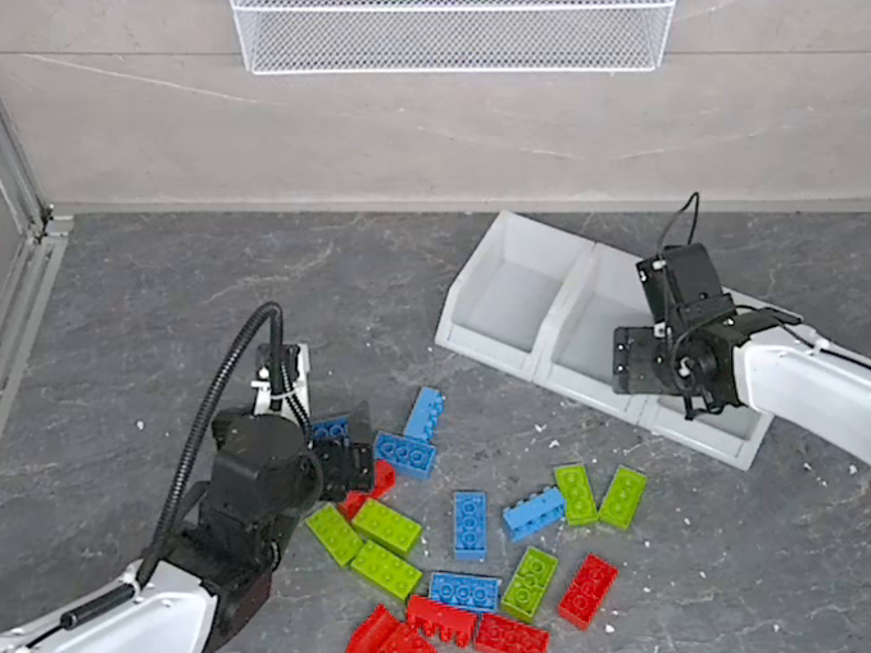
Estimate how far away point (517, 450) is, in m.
1.007
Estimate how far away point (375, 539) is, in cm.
92.4
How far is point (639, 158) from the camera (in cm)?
121.3
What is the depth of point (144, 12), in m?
1.034
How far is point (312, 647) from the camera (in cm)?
87.4
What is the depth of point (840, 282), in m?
1.163
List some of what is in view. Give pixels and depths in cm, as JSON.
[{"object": "green brick", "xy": [524, 595], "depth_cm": 88.2}, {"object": "blue brick upright", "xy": [423, 422], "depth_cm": 99.2}, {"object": "green brick", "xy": [395, 529], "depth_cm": 92.9}, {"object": "blue brick", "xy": [476, 593], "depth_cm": 88.6}, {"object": "green brick", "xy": [385, 567], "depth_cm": 90.5}, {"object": "white wire mesh basket", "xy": [598, 0], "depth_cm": 89.9}]
